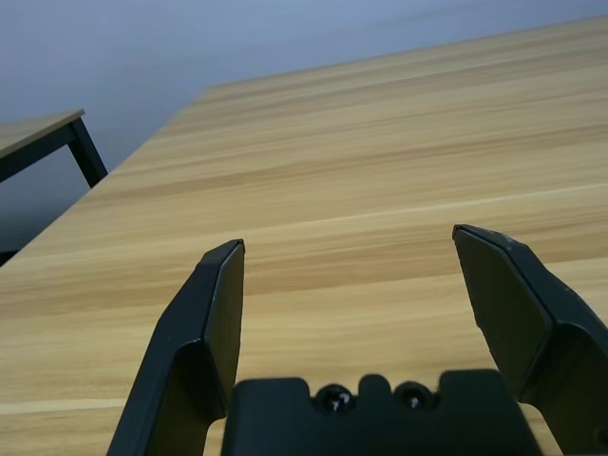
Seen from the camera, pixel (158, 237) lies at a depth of 12in.
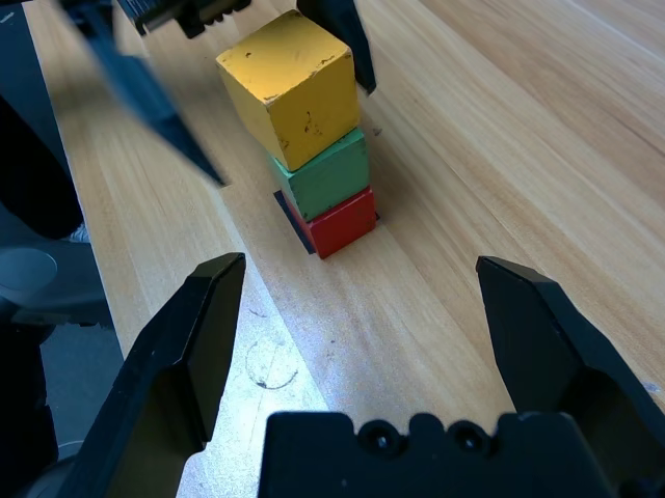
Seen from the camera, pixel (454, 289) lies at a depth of 9in.
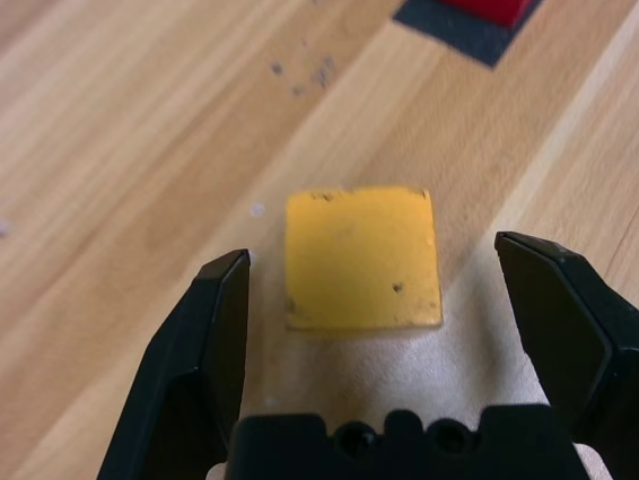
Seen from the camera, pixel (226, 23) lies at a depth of 8in.
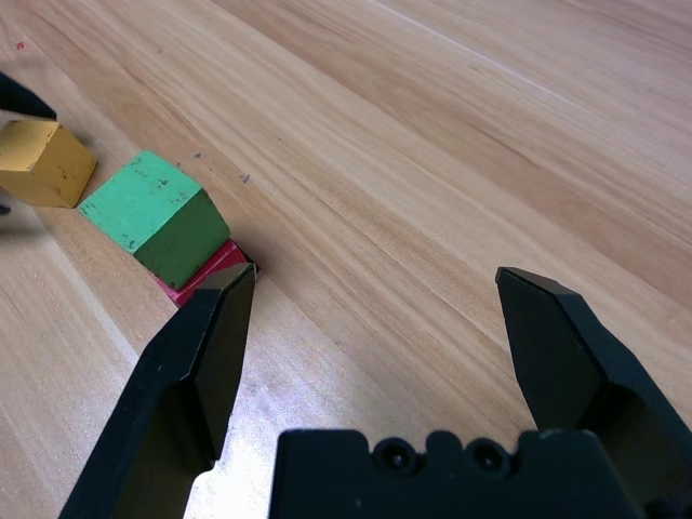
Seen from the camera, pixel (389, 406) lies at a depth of 8in.
